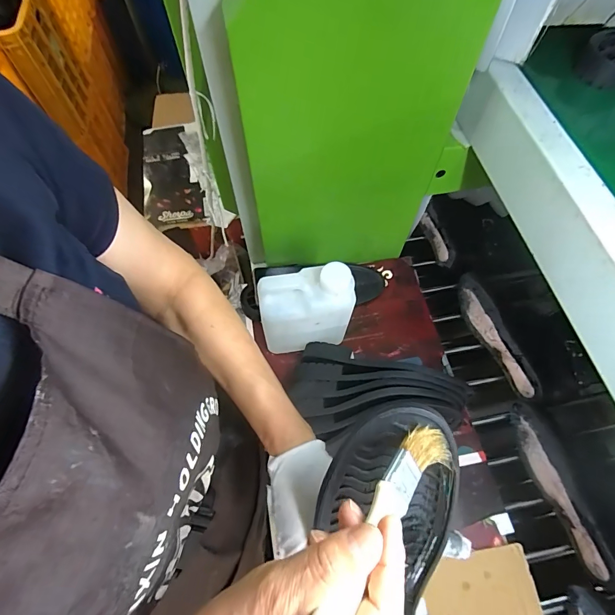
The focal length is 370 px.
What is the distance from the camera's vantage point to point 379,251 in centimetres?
70.9

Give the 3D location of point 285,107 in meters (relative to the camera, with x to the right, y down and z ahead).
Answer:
(-0.030, -0.273, 0.504)

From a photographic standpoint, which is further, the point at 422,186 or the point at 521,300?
the point at 521,300

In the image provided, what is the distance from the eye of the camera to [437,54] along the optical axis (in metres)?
0.359

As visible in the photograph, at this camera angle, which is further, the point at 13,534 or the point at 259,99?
the point at 259,99

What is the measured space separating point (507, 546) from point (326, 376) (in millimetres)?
328

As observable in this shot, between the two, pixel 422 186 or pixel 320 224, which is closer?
pixel 422 186

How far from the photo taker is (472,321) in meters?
0.669

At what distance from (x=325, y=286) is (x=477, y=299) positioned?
33.4 cm

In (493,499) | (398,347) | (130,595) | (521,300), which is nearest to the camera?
(130,595)

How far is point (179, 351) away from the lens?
0.869ft

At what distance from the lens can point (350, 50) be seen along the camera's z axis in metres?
0.379

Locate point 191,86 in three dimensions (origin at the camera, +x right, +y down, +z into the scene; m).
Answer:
(-0.148, -0.282, 0.470)

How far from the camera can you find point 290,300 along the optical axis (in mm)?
481

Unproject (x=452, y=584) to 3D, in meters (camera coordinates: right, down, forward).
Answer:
(0.186, 0.355, 0.472)

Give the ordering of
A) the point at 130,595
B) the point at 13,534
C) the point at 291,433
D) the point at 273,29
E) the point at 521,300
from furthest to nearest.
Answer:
the point at 521,300 → the point at 273,29 → the point at 291,433 → the point at 130,595 → the point at 13,534

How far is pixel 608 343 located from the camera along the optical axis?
13.53 inches

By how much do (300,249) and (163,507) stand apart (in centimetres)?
57.8

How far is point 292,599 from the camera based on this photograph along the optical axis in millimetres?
171

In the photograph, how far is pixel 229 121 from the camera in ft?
1.540

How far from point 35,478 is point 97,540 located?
0.145 feet

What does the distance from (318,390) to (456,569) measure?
0.946 feet

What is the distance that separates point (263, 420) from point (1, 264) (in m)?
0.226
